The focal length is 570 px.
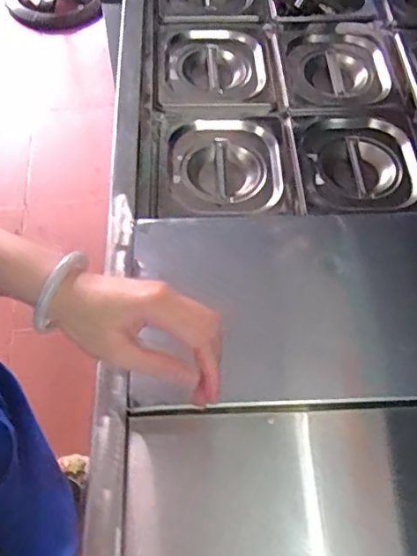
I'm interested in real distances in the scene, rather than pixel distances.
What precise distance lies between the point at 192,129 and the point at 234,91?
0.102m

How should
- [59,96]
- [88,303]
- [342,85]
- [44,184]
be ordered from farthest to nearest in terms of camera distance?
[59,96]
[44,184]
[342,85]
[88,303]

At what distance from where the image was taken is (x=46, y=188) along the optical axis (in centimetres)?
168.1

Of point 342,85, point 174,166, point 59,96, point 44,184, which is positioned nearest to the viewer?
point 174,166

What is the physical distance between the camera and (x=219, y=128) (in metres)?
0.726

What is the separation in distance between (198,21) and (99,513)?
67.2 cm

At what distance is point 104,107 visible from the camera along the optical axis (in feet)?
6.250

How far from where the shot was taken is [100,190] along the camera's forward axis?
1.614 metres

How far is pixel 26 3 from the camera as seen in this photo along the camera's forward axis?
2.054 metres

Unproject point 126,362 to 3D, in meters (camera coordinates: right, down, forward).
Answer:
(-0.054, 0.055, 0.377)

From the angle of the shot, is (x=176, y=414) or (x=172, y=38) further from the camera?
(x=172, y=38)

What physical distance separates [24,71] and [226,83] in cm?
149.5

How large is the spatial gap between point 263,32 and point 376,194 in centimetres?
31.5

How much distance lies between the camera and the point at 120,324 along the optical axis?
0.372 metres

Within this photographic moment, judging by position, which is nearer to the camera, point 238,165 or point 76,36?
point 238,165

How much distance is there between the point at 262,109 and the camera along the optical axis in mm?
735

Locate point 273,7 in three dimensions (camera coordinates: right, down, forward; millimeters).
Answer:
(96, -399, 837)

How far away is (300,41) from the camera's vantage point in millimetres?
806

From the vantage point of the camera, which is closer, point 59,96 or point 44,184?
point 44,184

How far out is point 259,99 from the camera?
2.461ft

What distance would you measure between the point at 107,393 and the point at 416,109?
54.3cm

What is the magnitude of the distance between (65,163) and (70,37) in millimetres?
637

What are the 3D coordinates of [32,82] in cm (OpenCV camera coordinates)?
(-62.0, -68.8, 200.2)
